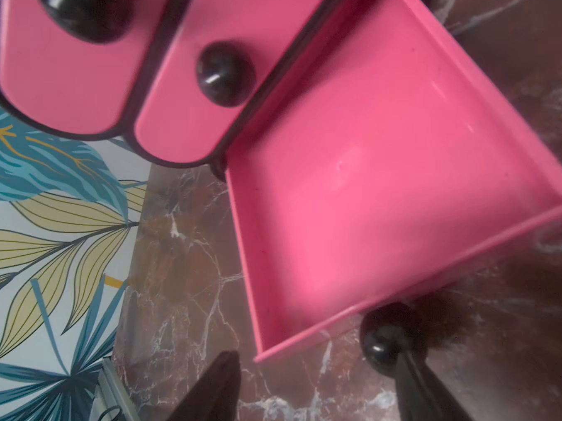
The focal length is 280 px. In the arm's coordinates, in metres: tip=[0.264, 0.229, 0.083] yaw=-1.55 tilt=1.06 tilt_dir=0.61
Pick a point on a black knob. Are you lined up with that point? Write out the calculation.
Black knob: pixel (381, 343)
Going straight down, the gripper lands at: (379, 354)
Offset right in the picture ≈ 0.001 m
Offset up in the picture ≈ 0.004 m
Picture right, in the arm's axes = (cos(yaw), sin(yaw)) = (cos(-1.55), sin(-1.55)) = (0.021, -1.000)
Picture up, in the arm's axes = (-sin(yaw), cos(yaw)) = (1.000, 0.021)
Move = offset right × picture right + offset up × picture up = 0.001 × (0.021, -1.000) + 0.004 × (1.000, 0.021) = (0.004, -0.001) m
Target = tip + move = (0.264, 0.229) + (0.004, -0.001) = (0.268, 0.228) m
Distance to move = √(0.004² + (-0.001)²) = 0.004 m
Lined up (within 0.02 m)? 0.004 < 0.02, so yes
